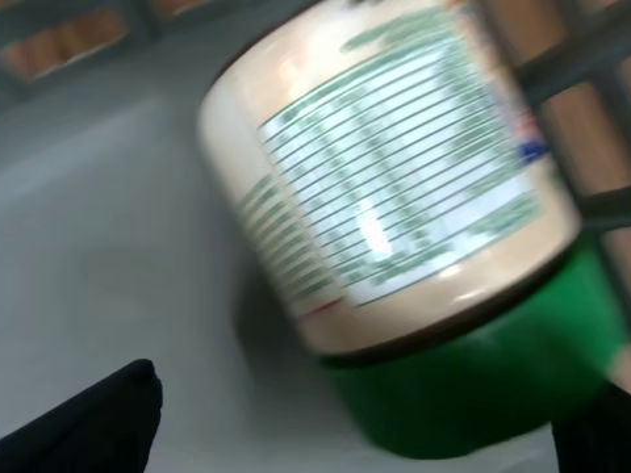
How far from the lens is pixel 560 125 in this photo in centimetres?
9.6

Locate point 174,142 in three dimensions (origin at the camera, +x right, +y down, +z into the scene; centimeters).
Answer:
(-4.3, -2.8, 13.2)

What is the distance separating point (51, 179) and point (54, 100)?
0.074 feet

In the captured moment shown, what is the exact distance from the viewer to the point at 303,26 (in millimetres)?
70

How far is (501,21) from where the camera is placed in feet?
0.318

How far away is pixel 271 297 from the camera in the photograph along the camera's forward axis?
0.440 ft

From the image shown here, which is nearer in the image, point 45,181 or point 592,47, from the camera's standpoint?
point 592,47

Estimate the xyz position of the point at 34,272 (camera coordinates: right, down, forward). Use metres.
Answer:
(-0.082, 0.011, 0.129)

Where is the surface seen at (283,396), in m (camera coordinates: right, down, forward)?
(-0.010, 0.050, 0.134)

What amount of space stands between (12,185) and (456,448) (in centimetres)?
13.6

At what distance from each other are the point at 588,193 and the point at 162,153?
0.386ft

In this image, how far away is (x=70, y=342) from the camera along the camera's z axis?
0.426 feet

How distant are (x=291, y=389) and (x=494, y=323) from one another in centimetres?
8.3

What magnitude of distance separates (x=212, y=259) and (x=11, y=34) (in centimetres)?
7.2

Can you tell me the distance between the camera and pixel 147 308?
0.132 metres

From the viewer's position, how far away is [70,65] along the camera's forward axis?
0.381ft

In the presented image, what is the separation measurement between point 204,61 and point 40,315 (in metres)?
0.089

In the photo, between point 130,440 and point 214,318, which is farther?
point 214,318

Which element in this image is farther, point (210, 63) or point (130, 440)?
point (210, 63)

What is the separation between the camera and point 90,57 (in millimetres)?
117

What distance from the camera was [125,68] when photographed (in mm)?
124
